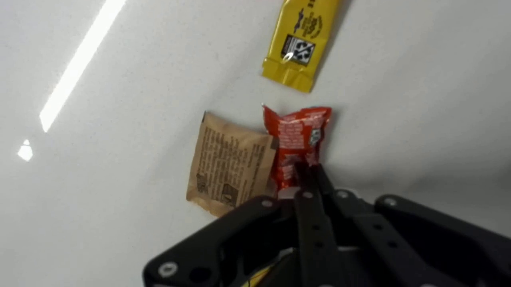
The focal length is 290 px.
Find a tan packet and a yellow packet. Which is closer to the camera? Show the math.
Tan packet: pixel (234, 150), depth ≈ 16.6 cm
Yellow packet: pixel (307, 15), depth ≈ 14.4 cm
Comparison: 14.4 < 16.6
Answer: yellow packet
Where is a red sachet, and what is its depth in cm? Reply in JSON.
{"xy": [297, 128], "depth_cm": 15.3}
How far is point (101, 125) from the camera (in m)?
0.185
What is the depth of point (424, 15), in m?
0.144
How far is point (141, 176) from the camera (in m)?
0.193
